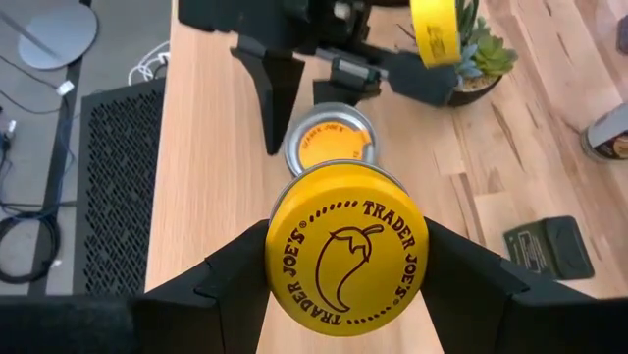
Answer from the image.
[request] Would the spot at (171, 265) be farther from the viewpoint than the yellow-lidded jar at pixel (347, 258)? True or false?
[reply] true
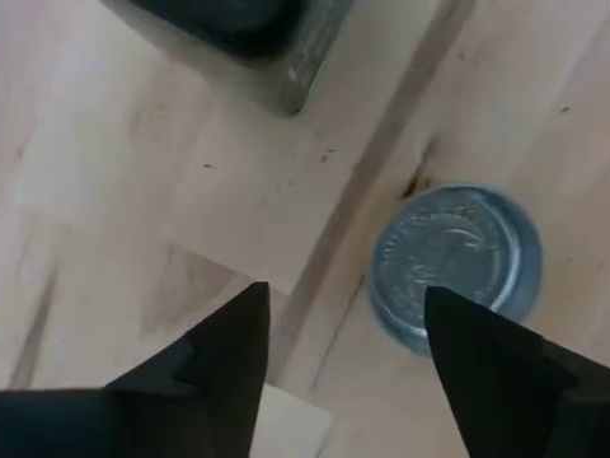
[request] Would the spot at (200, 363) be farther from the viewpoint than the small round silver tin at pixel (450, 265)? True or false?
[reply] false
